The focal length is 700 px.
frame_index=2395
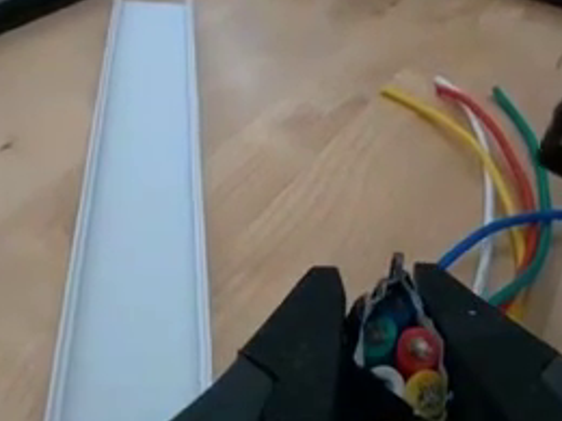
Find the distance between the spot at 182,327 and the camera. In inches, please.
Estimated at 10.0 inches.
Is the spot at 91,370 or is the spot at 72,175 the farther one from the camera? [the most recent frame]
I'd go with the spot at 72,175.
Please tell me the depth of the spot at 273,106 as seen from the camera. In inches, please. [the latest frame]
Somewhere near 15.2 inches.
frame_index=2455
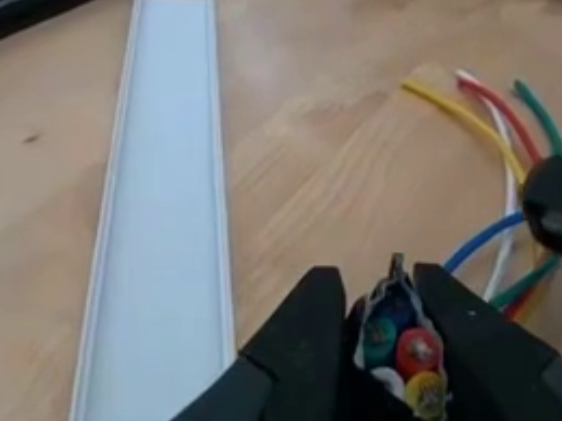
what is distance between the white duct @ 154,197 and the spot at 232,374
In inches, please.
Estimated: 9.5 inches.
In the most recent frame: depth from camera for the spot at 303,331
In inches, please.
Around 3.3 inches.
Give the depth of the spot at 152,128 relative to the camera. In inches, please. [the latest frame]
Depth: 13.8 inches.
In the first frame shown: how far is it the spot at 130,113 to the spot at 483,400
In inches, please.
The distance is about 12.5 inches.
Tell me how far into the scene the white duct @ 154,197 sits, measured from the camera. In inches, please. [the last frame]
Its depth is about 12.1 inches.
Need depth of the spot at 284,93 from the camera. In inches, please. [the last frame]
Depth: 15.4 inches.
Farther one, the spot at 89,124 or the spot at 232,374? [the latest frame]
The more distant is the spot at 89,124.
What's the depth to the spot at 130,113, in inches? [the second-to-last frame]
14.3 inches or so.
